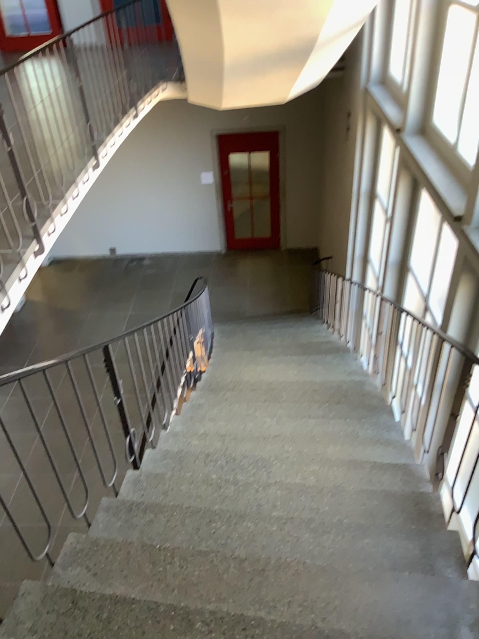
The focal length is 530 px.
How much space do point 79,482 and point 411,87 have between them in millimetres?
3746

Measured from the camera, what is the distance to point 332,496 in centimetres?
260

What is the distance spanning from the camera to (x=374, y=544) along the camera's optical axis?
2.21 meters

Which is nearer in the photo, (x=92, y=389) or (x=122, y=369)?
(x=92, y=389)

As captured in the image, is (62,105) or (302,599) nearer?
(302,599)

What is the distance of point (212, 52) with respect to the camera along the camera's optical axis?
416 cm

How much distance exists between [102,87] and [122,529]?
360 cm

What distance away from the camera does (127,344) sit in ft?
9.28

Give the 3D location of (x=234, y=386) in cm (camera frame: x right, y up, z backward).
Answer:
(-3, -62, -442)

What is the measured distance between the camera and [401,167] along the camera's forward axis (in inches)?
180

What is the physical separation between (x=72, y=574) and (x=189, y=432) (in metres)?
1.60

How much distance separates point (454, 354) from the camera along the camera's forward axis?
8.56 ft

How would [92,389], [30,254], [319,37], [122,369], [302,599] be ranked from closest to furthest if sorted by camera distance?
1. [302,599]
2. [92,389]
3. [122,369]
4. [30,254]
5. [319,37]

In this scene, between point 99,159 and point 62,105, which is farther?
point 99,159

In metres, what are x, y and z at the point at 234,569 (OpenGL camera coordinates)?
(-0.02, -0.99, -2.04)

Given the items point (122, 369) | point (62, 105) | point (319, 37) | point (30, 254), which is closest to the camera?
point (122, 369)

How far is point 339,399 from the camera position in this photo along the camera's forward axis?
412cm

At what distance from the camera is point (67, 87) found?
3.66 metres

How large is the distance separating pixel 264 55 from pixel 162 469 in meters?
3.31

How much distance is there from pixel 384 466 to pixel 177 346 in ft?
5.77

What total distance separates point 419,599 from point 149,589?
97 cm

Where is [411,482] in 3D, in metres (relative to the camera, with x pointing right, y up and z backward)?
(0.91, -0.89, -2.79)

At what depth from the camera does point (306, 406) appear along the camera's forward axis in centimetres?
396
